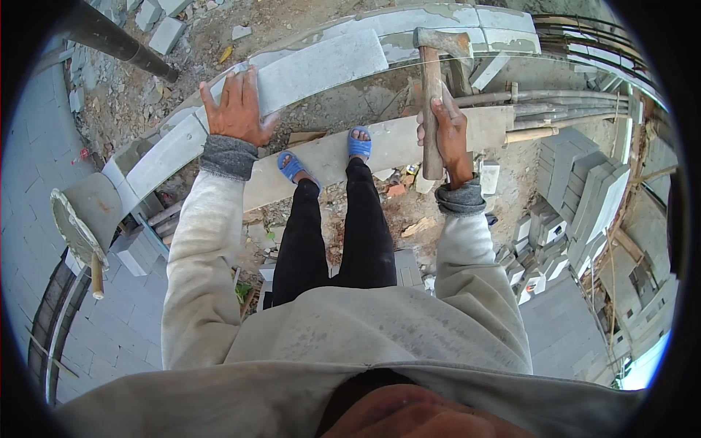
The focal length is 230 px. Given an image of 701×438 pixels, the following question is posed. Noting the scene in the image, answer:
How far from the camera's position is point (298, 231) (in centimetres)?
76.9

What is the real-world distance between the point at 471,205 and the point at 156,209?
2175mm

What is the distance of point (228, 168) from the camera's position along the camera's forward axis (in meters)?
0.278

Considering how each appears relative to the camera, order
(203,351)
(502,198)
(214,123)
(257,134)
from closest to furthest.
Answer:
(203,351)
(214,123)
(257,134)
(502,198)

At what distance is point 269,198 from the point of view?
1.215 m

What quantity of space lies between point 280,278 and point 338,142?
2.381ft

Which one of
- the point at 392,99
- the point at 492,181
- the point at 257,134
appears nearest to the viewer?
the point at 257,134

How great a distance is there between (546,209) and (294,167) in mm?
2455

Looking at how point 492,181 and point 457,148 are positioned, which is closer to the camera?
point 457,148

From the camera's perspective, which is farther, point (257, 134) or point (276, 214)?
point (276, 214)

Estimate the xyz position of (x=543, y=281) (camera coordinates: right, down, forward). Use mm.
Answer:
(2660, 743, 2018)

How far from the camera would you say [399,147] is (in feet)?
3.483

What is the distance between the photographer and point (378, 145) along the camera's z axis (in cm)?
105.0

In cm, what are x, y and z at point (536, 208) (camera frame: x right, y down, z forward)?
(210.2, -17.9, 175.9)

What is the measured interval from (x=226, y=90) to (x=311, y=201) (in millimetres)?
711

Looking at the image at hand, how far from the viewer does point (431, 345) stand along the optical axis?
22.3 cm

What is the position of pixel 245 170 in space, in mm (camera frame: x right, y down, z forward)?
(-147, -82, 309)

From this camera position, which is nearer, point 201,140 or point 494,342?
point 494,342

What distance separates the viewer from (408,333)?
0.248m

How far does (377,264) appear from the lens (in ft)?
1.878

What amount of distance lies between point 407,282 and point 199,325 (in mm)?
1833

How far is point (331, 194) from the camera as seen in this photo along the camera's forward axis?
5.472ft

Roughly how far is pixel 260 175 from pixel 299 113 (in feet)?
1.520
